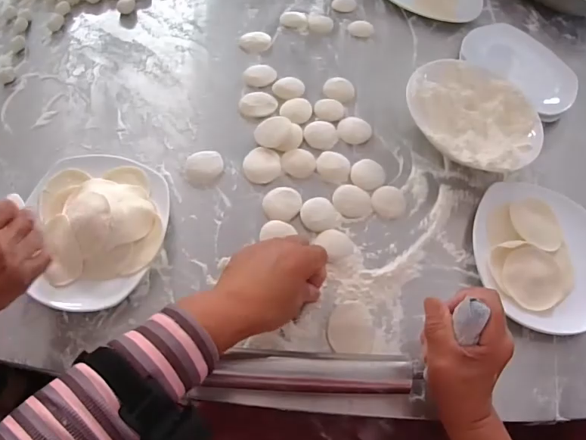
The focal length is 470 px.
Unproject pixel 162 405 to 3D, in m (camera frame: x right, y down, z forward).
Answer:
(-0.091, 0.125, 0.293)

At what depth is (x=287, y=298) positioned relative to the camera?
378 millimetres

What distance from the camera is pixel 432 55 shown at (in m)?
0.64

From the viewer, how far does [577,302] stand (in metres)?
0.44

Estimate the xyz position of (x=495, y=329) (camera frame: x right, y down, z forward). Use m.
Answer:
(0.154, 0.080, 0.321)

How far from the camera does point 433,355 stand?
337 millimetres

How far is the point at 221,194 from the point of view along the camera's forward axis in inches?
19.91

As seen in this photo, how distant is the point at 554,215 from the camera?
49.8 cm

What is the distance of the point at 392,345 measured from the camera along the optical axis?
42.9 cm

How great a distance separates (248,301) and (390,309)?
0.16 metres

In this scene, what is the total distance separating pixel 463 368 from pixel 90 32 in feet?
2.31

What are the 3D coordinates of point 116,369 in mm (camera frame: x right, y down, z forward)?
(-123, 100, 292)

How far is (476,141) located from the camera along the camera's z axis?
1.700 feet

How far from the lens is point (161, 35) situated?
650mm
